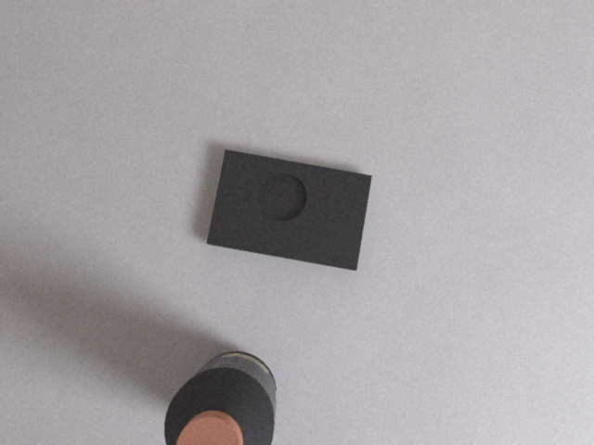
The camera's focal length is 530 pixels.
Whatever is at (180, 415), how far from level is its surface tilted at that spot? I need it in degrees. about 58 degrees
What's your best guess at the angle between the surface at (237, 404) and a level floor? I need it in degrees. about 58 degrees
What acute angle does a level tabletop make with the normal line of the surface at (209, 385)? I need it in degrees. about 32 degrees
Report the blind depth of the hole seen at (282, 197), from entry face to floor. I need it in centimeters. about 0.4 centimetres
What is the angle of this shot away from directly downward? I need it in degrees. about 7 degrees
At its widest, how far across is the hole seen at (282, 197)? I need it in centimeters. about 3.6 centimetres
